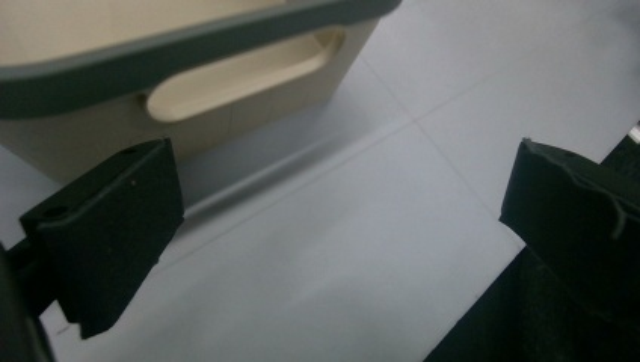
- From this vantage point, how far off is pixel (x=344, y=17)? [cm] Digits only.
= 12.8
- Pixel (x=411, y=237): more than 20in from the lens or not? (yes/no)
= No
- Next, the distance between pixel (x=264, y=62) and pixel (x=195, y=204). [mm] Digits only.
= 103
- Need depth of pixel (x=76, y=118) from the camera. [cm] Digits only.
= 10.1
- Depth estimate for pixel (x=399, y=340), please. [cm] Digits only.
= 16.2
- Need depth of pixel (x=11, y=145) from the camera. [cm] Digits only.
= 10.6
